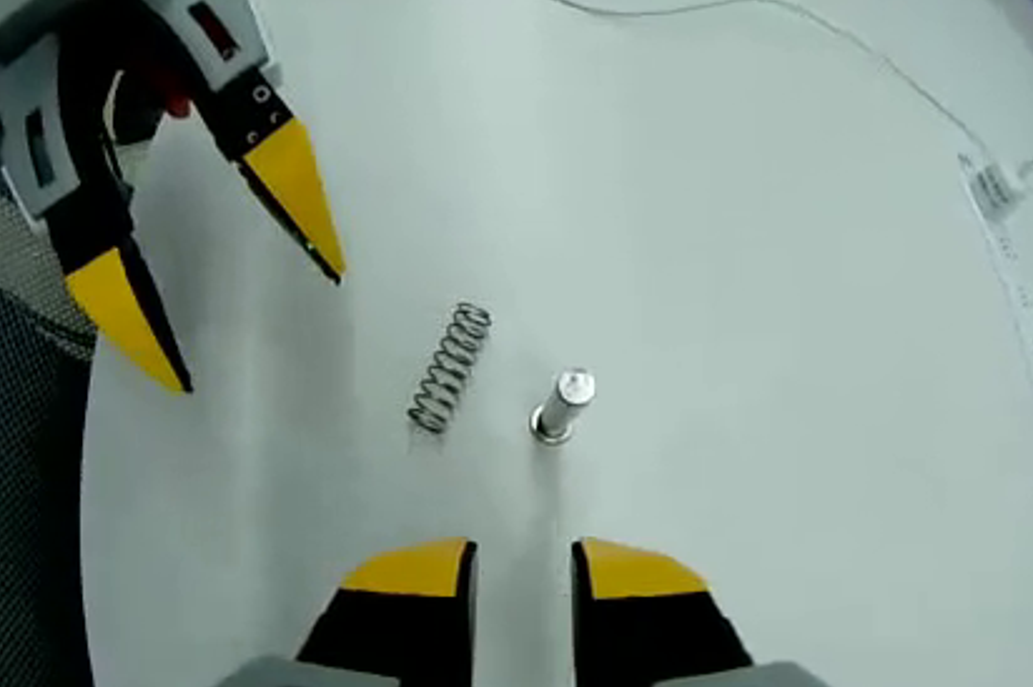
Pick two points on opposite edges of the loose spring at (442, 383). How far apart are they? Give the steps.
True size ≈ 5.5 cm
Opposite edges: (421, 432), (478, 303)
Size in pixels = sqrt((478 - 421)^2 + (432 - 303)^2) = 141 px
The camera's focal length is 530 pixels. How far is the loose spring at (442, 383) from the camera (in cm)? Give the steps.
Distance = focal length * true size / size in pixels = 530 * 5.5 / 141 = 20.7 cm
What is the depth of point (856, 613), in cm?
17.5
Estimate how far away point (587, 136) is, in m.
0.272
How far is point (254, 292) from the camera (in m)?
0.216
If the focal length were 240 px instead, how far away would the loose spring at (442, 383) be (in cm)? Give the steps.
Distance = focal length * true size / size in pixels = 240 * 5.5 / 141 = 9.4 cm
